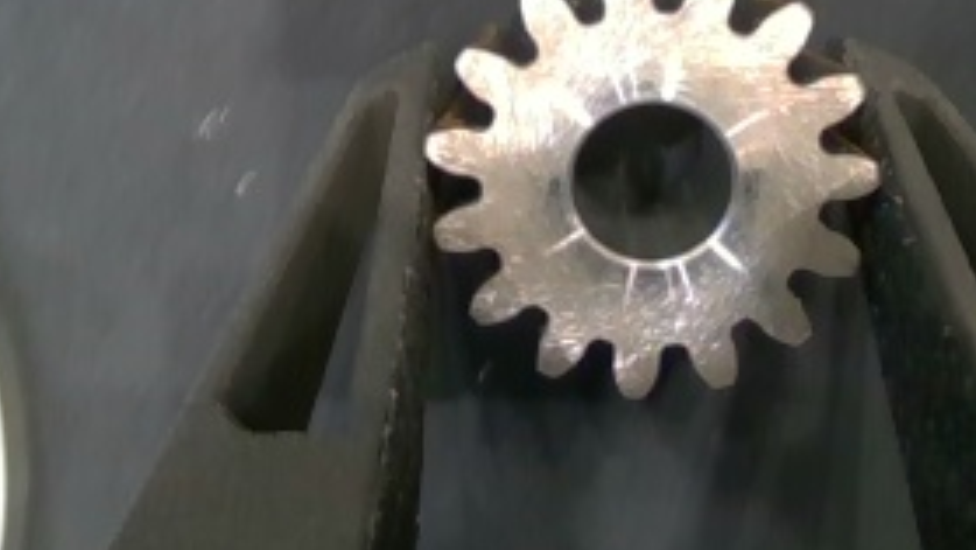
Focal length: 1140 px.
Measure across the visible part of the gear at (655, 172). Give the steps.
Real span ≈ 3.3 cm
Endpoints: (480, 194), (831, 152)
Apparent span = √((831 - 480)² + (194 - 152)²) = 354 px
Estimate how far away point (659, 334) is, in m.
0.11
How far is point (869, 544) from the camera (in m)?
0.14
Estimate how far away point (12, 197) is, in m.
0.13
